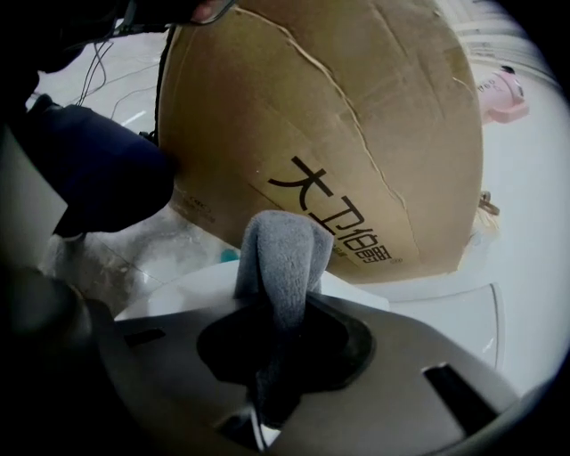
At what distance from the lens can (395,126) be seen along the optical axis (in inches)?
3.56

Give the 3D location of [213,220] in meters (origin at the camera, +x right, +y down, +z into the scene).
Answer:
(-0.214, -0.019, 0.360)

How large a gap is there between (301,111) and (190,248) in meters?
0.499

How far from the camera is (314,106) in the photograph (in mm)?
103

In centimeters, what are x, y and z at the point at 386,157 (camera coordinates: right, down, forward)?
(11.1, -7.8, 12.0)

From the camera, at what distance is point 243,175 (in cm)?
19.8

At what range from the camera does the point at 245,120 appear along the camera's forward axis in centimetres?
12.8

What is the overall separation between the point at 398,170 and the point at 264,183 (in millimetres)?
183

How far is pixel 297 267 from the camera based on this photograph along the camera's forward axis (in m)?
0.092

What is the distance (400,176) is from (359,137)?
7.4 cm

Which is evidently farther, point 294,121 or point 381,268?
point 381,268

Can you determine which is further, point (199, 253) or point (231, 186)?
point (199, 253)

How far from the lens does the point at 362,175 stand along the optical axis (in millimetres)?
151

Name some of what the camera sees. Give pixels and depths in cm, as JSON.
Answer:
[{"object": "grey cloth", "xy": [282, 257], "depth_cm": 9.3}]

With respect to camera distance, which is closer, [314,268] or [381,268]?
[314,268]

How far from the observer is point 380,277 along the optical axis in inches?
15.97

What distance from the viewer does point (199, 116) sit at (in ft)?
0.417
